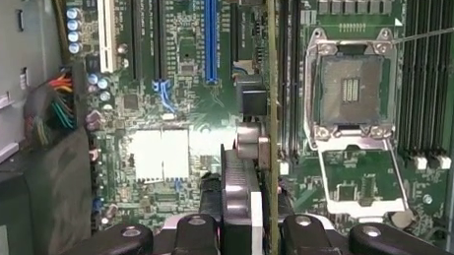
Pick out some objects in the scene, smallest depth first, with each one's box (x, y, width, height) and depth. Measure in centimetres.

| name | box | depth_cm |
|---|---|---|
| multicolored wire bundle | [32, 117, 18, 29] | 25.2 |
| multicolored wire bundle | [48, 74, 27, 55] | 28.6 |

